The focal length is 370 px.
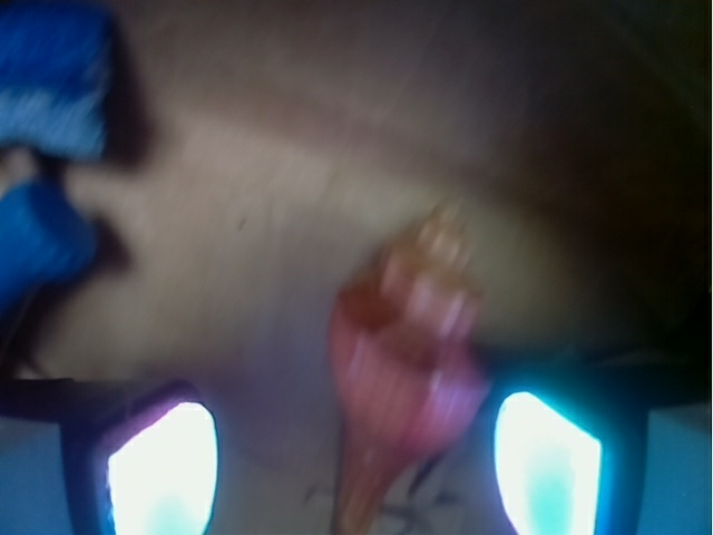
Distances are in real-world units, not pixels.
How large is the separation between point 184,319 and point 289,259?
29 millimetres

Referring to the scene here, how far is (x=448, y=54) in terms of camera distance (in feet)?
0.265

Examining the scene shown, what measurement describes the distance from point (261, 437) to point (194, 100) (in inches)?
3.19

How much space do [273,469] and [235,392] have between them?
22 mm

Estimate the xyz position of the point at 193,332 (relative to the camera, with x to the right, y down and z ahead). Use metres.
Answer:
(-0.034, 0.014, 0.086)

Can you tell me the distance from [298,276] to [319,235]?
1.1 cm

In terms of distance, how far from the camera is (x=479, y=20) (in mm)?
80

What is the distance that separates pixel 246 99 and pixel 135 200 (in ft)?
0.113

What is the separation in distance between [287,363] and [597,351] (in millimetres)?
76

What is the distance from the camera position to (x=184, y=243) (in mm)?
84

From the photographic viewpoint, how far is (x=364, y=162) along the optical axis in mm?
84

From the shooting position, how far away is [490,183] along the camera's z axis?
0.275 feet

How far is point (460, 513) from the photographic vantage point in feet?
0.297

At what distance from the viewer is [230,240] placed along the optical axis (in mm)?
85

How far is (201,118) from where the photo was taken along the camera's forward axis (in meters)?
0.082

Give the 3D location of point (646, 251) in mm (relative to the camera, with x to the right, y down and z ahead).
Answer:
(76, -5, 85)

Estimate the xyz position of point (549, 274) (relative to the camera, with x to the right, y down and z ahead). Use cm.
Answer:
(5.0, 0.0, 8.5)

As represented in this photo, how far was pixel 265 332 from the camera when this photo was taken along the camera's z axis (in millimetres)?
87
